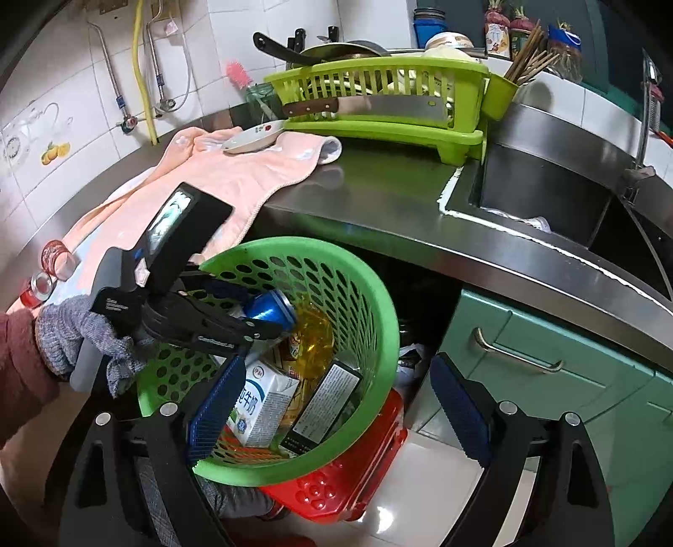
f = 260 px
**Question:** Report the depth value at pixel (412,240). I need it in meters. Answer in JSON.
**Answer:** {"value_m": 0.242}

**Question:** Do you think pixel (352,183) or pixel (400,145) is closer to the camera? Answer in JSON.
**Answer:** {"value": "pixel (352,183)"}

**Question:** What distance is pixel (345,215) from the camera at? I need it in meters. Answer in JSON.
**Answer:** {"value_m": 0.283}

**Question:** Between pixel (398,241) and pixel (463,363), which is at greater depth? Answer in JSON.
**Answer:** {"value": "pixel (463,363)"}

